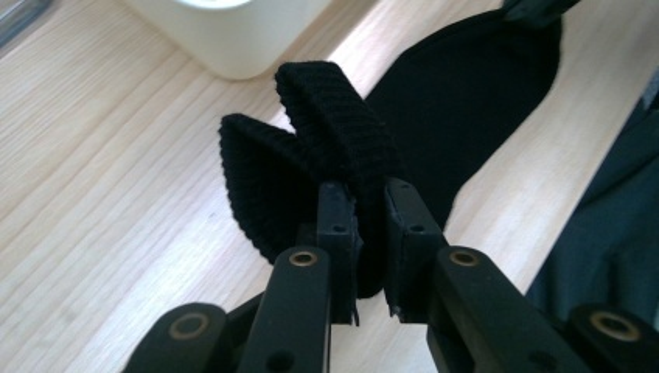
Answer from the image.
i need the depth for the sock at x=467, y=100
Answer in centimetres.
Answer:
22.1 centimetres
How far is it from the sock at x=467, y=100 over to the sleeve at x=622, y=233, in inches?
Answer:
7.0 inches
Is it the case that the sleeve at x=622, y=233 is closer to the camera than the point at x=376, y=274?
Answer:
no
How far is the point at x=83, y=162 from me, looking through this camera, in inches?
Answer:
7.3 inches
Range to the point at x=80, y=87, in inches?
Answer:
7.6 inches
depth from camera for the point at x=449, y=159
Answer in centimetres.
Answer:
21.3 centimetres
